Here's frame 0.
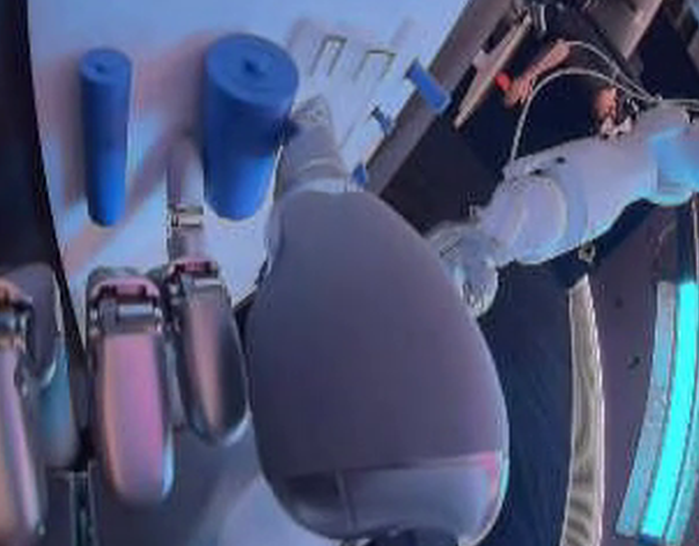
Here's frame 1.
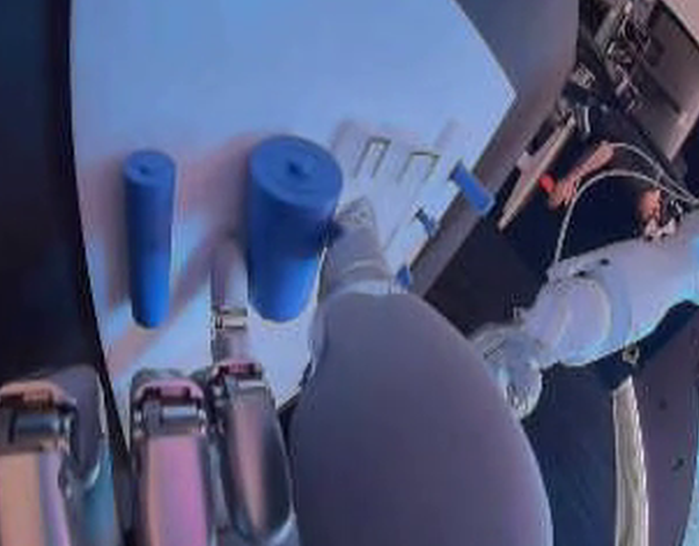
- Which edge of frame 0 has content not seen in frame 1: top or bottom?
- bottom
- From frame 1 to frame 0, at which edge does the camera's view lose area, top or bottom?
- top
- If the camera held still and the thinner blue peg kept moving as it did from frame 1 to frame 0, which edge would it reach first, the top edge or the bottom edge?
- the top edge
